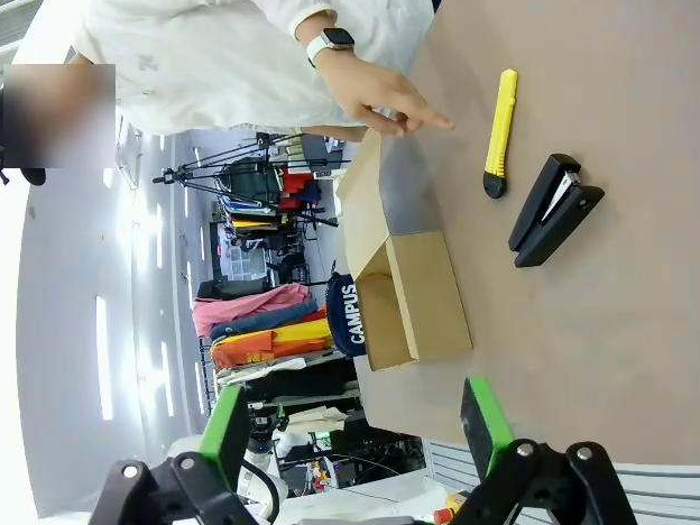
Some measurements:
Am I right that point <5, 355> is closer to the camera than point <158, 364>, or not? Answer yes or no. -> Yes
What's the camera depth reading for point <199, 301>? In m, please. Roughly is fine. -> About 2.3 m from the camera.
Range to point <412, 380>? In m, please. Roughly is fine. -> 0.8 m or so.
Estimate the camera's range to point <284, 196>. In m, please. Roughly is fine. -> 4.9 m from the camera.
